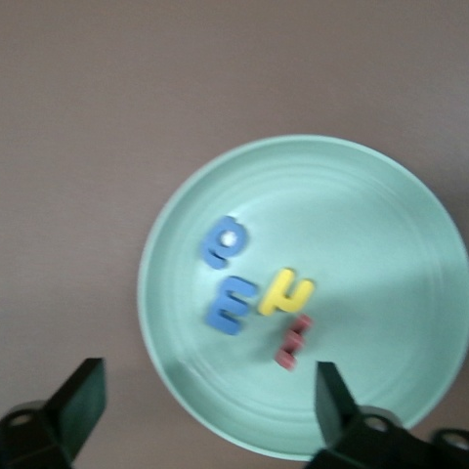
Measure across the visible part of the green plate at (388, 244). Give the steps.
Real size ≈ 19.9 cm
Edges: (146, 344), (463, 242)
Size in the image = √((463 - 146)² + (344 - 242)²) = 333 px
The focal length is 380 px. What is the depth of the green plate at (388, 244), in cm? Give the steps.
Depth = focal length · real size / size in the image = 380 · 19.9 / 333 = 22.7 cm
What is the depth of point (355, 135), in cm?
24.5
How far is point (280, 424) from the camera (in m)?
0.25
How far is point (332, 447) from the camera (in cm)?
9.0
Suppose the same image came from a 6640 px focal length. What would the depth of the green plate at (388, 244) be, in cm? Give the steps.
Depth = focal length · real size / size in the image = 6640 · 19.9 / 333 = 396.8 cm
